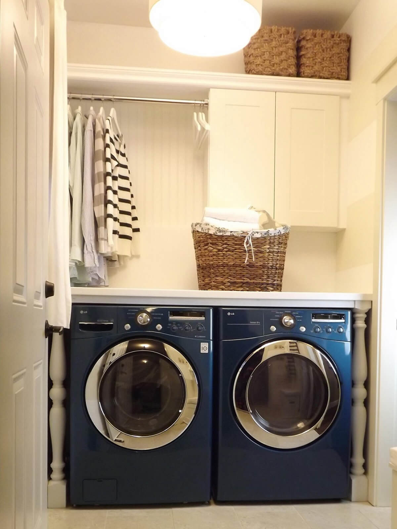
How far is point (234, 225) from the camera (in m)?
2.461
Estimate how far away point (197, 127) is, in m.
2.730
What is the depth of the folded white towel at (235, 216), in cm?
247.3
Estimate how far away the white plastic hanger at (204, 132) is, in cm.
273.8
